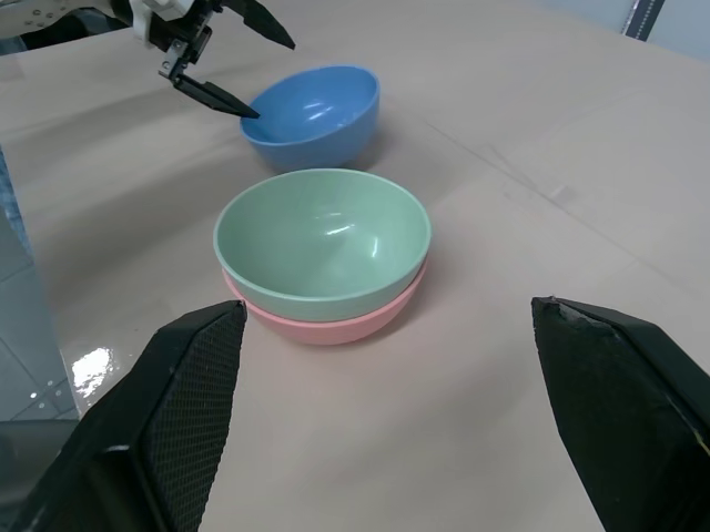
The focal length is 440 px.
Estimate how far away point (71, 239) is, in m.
0.375
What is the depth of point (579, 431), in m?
0.079
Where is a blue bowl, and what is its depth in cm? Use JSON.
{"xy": [316, 122], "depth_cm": 46.3}
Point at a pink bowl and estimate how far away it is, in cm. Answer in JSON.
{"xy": [316, 333], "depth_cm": 25.1}
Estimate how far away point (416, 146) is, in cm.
44.9
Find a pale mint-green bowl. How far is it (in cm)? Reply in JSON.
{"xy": [316, 244], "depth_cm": 33.5}
